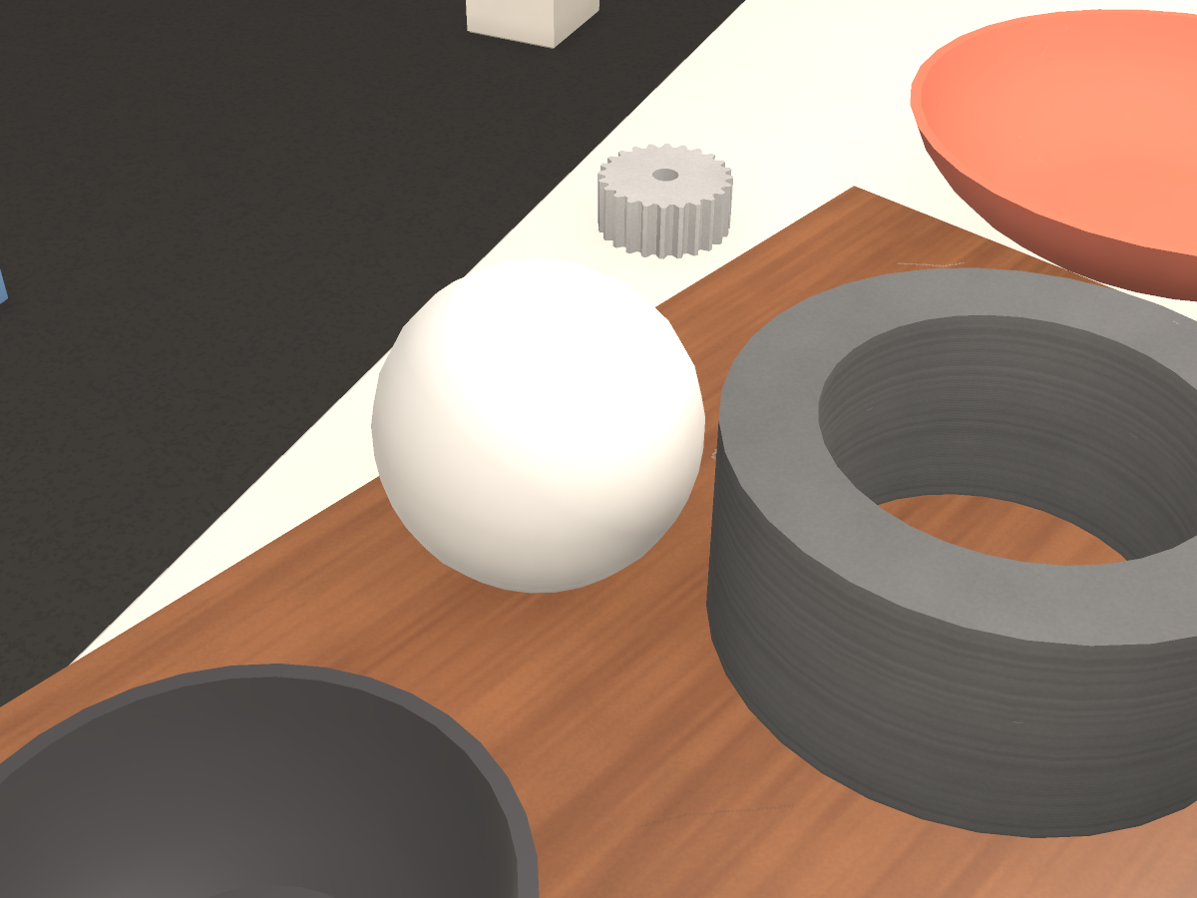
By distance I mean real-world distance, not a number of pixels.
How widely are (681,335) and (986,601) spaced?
16.1 centimetres

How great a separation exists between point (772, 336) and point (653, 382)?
3.5 cm

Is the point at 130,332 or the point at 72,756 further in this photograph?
the point at 130,332

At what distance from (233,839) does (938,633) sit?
0.122 meters

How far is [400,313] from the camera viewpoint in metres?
2.030

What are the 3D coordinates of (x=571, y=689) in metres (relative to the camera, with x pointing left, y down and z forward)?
(0.005, 0.047, 0.294)

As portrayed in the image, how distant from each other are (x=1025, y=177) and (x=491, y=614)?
23.4 cm

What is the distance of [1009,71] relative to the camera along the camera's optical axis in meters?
0.466

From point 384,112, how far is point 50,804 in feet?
7.750

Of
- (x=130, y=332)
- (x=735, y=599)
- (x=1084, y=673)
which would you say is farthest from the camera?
(x=130, y=332)

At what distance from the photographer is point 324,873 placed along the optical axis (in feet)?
0.832

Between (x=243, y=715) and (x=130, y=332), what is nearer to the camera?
(x=243, y=715)

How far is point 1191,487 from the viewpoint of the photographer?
298 mm

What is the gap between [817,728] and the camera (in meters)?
0.273

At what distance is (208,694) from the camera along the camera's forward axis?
0.250 m

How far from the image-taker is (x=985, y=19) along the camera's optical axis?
55.7 cm

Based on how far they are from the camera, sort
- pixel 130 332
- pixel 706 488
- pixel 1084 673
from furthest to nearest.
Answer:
pixel 130 332 > pixel 706 488 > pixel 1084 673

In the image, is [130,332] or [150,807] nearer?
[150,807]

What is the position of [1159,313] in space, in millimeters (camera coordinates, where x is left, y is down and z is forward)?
(-116, -28, 313)

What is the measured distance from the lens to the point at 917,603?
0.245m

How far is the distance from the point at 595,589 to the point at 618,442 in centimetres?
5.1

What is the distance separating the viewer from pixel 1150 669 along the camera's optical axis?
242 millimetres

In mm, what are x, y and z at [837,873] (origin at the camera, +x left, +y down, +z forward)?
(-41, 73, 261)
